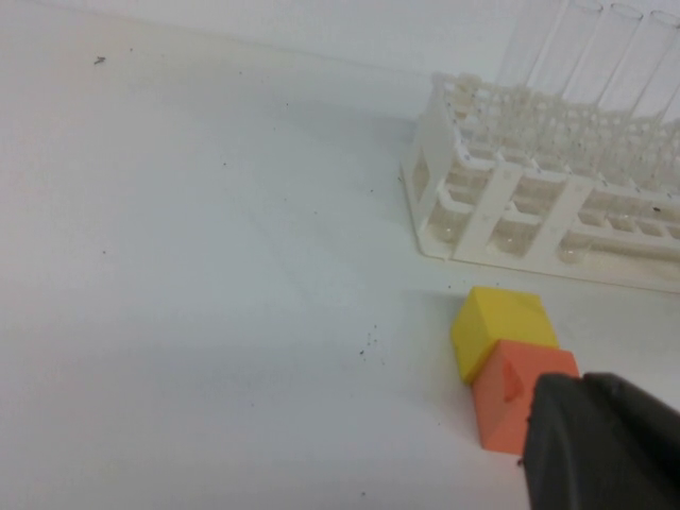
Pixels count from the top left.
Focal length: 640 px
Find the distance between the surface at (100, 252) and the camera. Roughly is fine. Approximately 35 centimetres
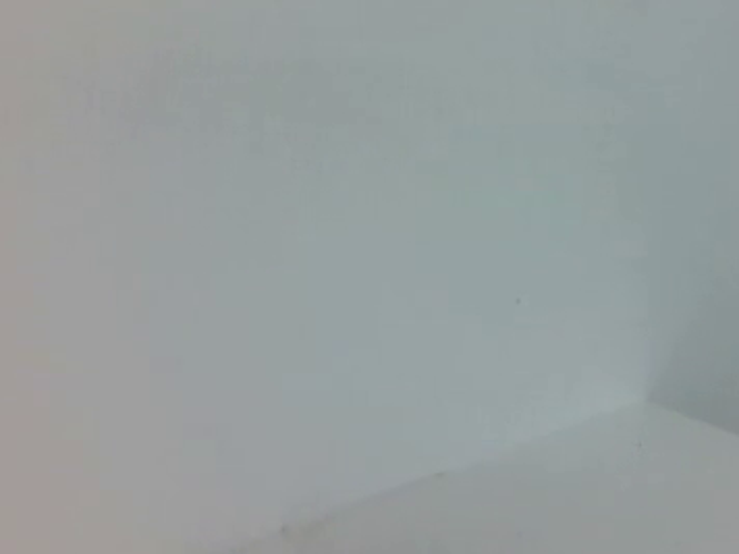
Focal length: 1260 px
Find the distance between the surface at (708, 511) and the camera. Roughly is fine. Approximately 71 centimetres
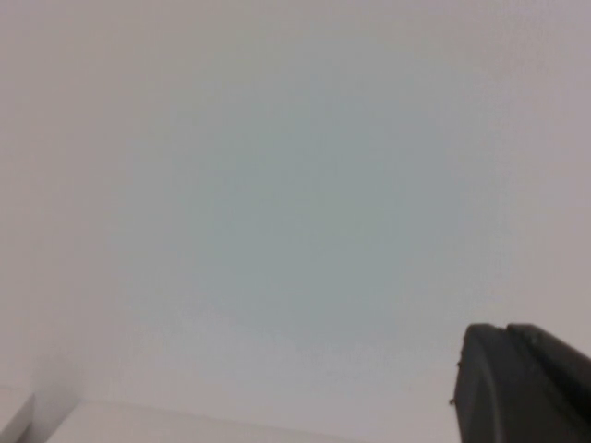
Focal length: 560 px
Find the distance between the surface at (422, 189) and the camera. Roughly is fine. Approximately 56 centimetres
